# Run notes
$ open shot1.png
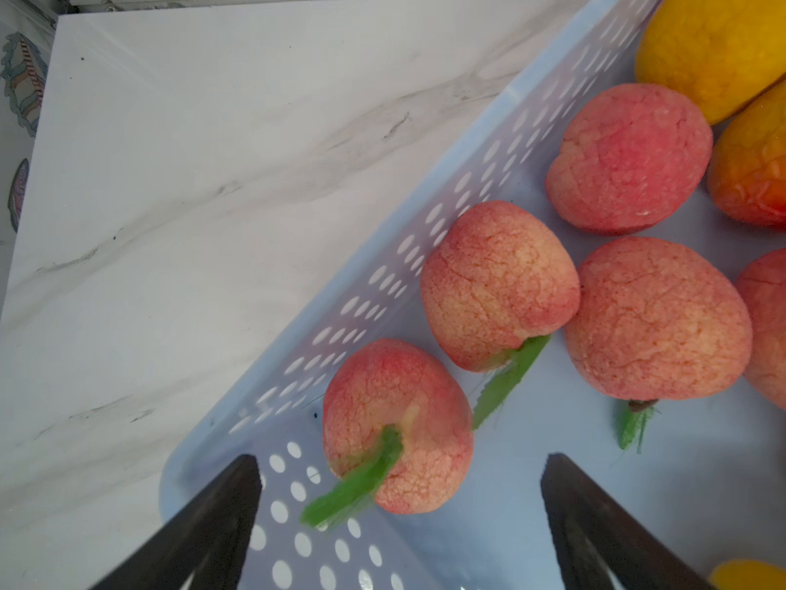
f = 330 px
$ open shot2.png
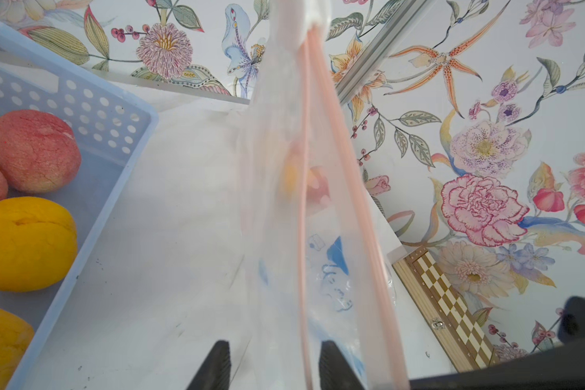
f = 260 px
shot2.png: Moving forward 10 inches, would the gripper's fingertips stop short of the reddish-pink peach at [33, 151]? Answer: nope
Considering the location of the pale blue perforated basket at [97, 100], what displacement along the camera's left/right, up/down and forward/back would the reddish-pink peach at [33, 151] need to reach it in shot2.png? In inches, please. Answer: 0.9 right; 2.2 up; 1.8 forward
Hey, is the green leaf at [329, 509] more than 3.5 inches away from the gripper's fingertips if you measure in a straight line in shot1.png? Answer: nope
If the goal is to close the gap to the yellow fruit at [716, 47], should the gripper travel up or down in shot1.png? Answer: up
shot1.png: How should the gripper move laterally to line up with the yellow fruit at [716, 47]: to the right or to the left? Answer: right
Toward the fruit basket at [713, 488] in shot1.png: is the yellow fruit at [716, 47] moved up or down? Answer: down
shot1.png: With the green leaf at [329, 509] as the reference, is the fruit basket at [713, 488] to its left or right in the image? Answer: right
